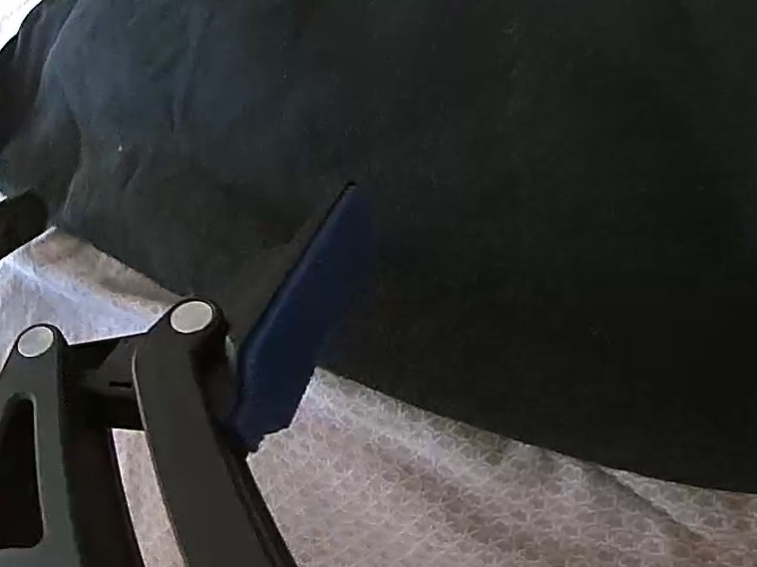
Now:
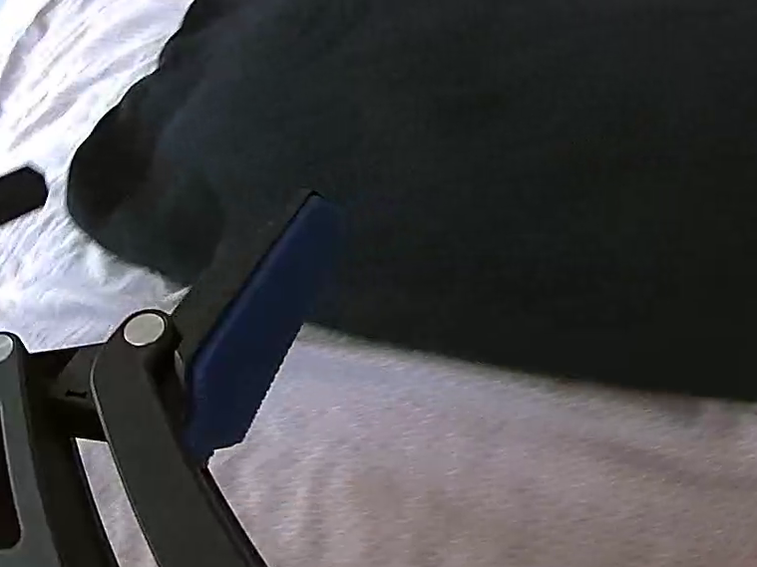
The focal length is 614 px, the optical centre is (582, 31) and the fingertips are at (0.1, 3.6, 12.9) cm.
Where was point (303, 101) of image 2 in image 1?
[152, 14]
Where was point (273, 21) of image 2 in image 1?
out of view
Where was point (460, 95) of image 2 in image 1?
out of view
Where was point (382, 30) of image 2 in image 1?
out of view
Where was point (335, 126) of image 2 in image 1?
[172, 41]
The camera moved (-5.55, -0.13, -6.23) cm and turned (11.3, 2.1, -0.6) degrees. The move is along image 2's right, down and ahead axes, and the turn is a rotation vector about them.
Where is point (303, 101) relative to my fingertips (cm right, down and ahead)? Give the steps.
Same point in image 1: (152, 14)
Lens distortion: too large to triangulate
Estimated depth ≈ 26.4 cm
Right of the camera ≈ -13.0 cm
Down from the camera ≈ 3.2 cm
From the fingertips = (right, down, depth) − fingertips = (-13.0, 3.2, 26.4) − (0.1, 3.6, 12.9) = (-13.1, -0.4, 13.5) cm
Between the fingers? no
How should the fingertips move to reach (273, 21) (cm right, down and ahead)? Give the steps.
Same point in image 1: out of view, so can't triangulate
Estimated depth ≈ 31.5 cm
Right of the camera ≈ -17.4 cm
Down from the camera ≈ -0.6 cm
From the fingertips = (right, down, depth) − fingertips = (-17.4, -0.6, 31.5) − (0.1, 3.6, 12.9) = (-17.5, -4.2, 18.6) cm
Between the fingers? no
